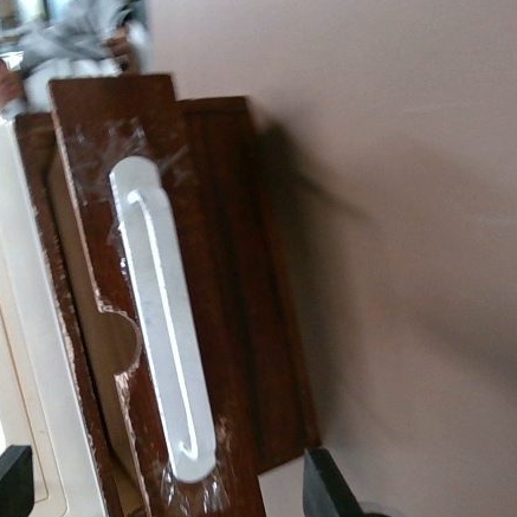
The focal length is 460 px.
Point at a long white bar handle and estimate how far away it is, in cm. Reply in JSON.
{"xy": [167, 337], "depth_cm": 28.5}
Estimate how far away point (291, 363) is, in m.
0.427
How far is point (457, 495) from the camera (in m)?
0.308
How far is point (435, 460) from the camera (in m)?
0.319
